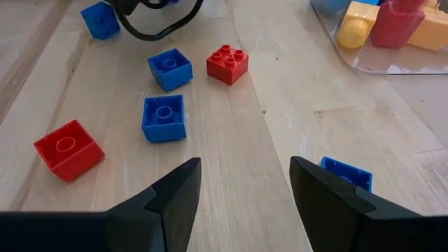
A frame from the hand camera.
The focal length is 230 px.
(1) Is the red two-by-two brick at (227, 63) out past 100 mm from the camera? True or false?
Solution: true
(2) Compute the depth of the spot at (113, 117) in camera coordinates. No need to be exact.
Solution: approx. 21 cm
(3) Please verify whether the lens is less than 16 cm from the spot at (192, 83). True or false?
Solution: false
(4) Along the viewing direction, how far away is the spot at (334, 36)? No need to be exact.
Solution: approx. 29 cm
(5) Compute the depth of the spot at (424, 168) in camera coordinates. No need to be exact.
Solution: approx. 17 cm
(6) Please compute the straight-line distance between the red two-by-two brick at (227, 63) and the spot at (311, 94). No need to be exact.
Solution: approx. 9 cm
